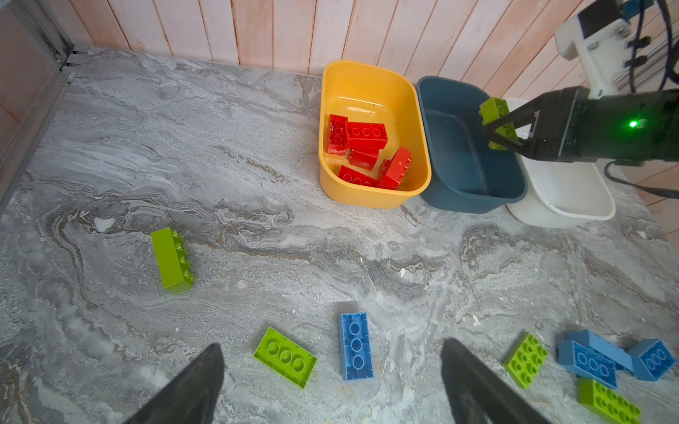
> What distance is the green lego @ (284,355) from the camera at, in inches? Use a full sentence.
From where the picture was taken, the green lego @ (284,355) is about 10.2 in away.
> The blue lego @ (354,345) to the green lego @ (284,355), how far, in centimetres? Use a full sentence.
The segment joining the blue lego @ (354,345) and the green lego @ (284,355) has a length of 7.8 cm.
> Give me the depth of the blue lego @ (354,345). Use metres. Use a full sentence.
Relative to the camera, the blue lego @ (354,345) sits at a depth of 0.273 m.
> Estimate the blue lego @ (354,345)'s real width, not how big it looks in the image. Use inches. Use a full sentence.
A grasp on the blue lego @ (354,345) requires a jaw opening of about 1.3 in.
